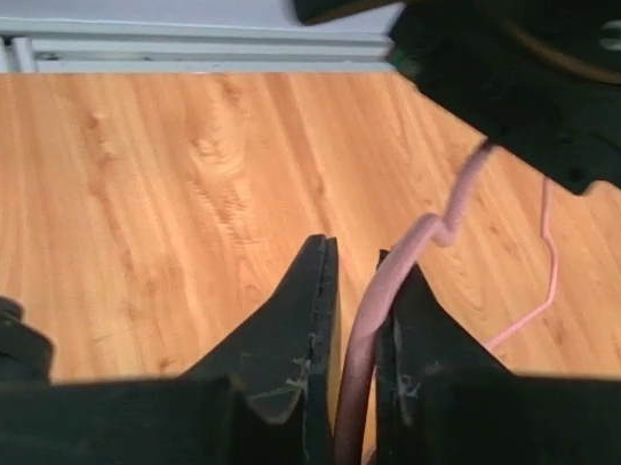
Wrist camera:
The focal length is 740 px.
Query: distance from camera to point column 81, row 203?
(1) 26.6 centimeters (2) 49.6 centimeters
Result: (2)
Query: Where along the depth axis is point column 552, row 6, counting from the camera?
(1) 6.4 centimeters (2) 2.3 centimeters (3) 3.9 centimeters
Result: (1)
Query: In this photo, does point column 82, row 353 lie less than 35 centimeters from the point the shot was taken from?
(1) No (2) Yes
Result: (1)
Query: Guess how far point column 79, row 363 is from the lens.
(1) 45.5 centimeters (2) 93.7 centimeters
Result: (1)
